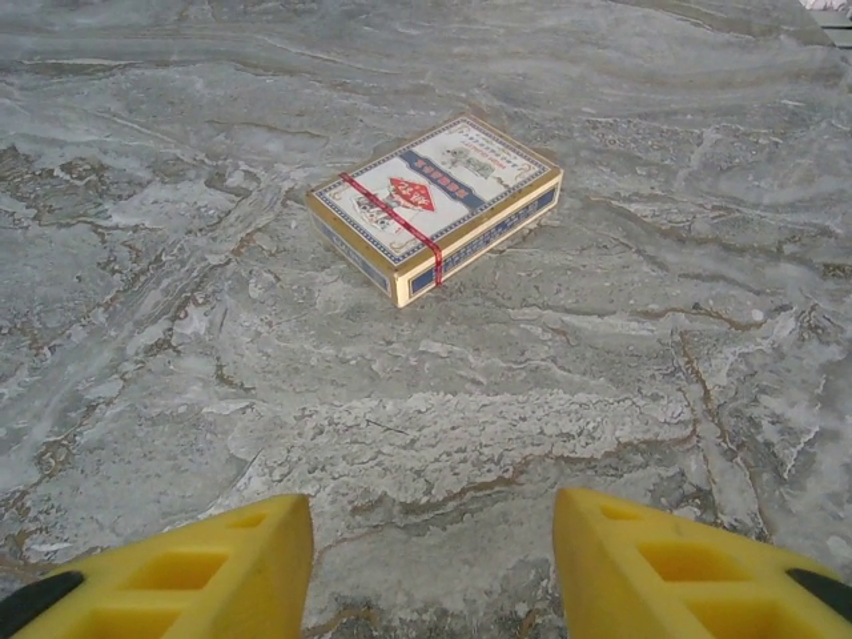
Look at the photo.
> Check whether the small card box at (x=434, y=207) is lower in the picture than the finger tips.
no
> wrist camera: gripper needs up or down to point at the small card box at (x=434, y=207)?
up
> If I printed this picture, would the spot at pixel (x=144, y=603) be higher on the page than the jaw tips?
no
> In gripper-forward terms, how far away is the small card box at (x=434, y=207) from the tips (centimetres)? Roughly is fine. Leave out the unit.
13
